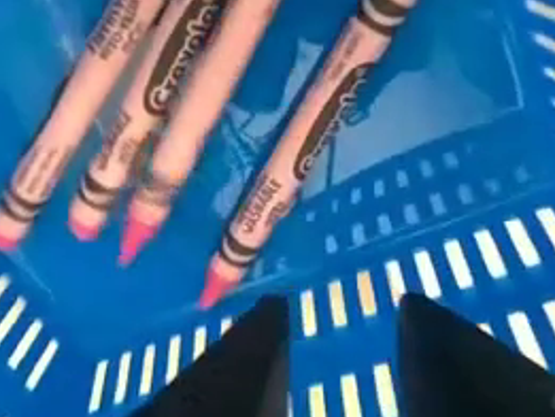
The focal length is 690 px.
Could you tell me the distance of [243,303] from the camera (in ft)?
0.541

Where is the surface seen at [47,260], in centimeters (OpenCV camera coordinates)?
(-5.5, 1.2, 16.5)

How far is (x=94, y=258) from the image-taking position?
164 millimetres

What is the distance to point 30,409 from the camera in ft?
0.530

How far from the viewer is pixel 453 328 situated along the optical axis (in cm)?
9.0

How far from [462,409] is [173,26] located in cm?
8.4

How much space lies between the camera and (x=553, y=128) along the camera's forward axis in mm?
138

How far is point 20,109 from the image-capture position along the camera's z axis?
0.143m

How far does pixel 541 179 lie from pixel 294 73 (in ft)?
0.187

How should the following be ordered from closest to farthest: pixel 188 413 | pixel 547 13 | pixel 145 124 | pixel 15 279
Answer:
1. pixel 188 413
2. pixel 547 13
3. pixel 145 124
4. pixel 15 279

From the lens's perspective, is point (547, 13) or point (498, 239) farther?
point (498, 239)

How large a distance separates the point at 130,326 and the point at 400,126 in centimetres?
8.3

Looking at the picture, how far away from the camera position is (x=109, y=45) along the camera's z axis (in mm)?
128

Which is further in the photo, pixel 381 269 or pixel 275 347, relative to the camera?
pixel 381 269

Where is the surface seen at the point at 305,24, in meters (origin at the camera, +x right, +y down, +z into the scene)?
(0.005, -0.036, 0.134)

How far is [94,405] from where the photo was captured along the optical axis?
16.7 centimetres

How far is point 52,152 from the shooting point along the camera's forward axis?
5.46 inches

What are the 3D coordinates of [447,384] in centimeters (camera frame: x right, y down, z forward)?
(2.0, 2.1, 8.2)

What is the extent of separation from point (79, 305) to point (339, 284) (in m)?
0.065

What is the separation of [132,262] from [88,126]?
1.51 inches

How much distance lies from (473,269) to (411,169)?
25 millimetres

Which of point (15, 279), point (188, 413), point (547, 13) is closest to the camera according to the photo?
point (188, 413)
